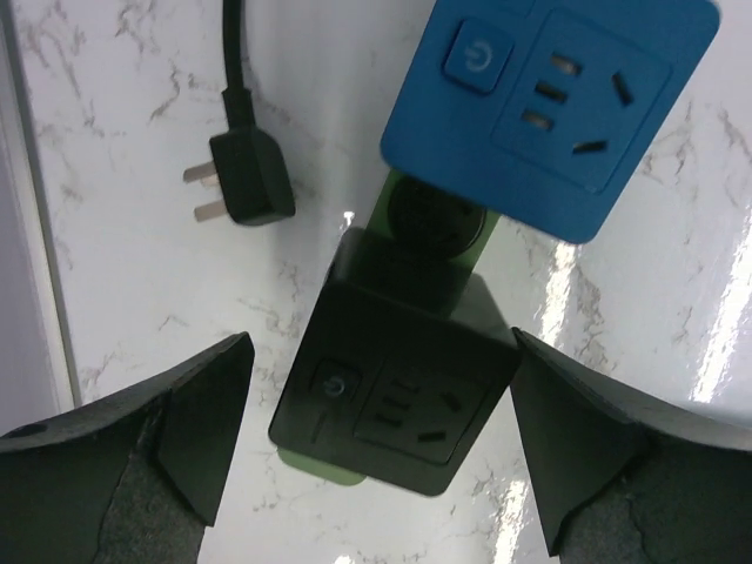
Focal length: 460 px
Question: Split the photo with one vertical cut so the black plug block at x=405, y=364 and the blue square socket block at x=534, y=102 land in different parts: is the black plug block at x=405, y=364 in the right or left part?
Answer: left

Question: Suppose a pointer is wrongly resting on the black plug block at x=405, y=364 instead of the blue square socket block at x=534, y=102. To fix it, should it slide left or right in the picture?
Answer: right

